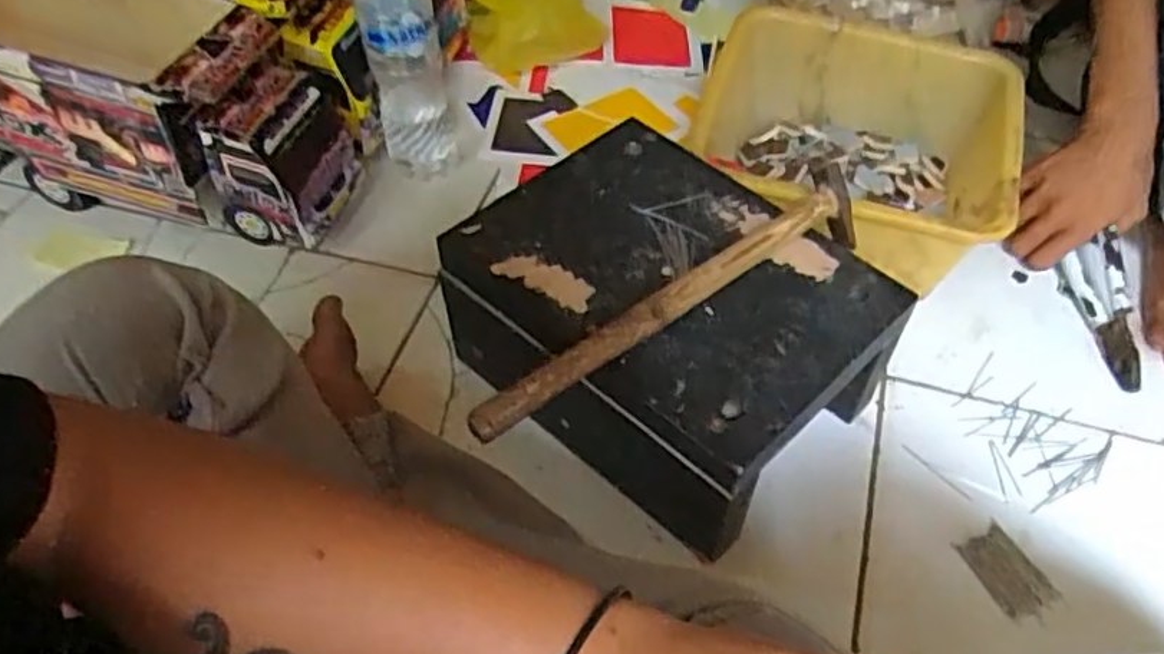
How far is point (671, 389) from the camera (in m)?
0.559
